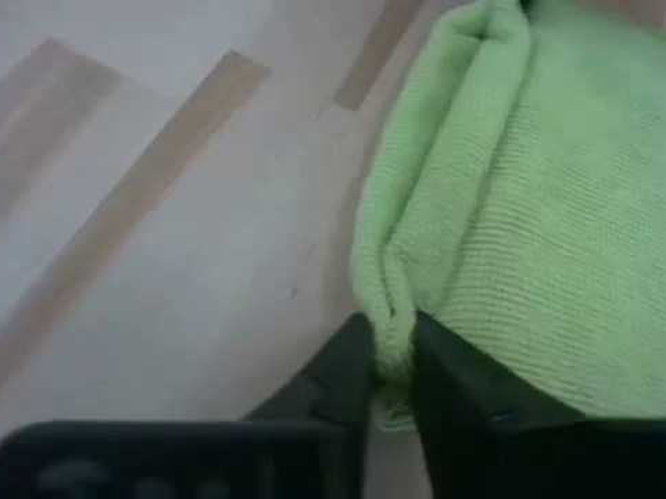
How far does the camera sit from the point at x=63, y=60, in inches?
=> From the lens, the point at x=63, y=60 is about 4.8 in away.
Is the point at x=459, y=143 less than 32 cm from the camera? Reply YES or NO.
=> YES
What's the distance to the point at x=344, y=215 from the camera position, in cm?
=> The point at x=344, y=215 lies at roughly 12.0 cm from the camera.
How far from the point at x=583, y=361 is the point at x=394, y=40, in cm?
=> The distance separating the point at x=394, y=40 and the point at x=583, y=361 is roughly 11.1 cm.
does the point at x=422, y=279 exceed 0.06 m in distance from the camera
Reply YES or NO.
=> YES
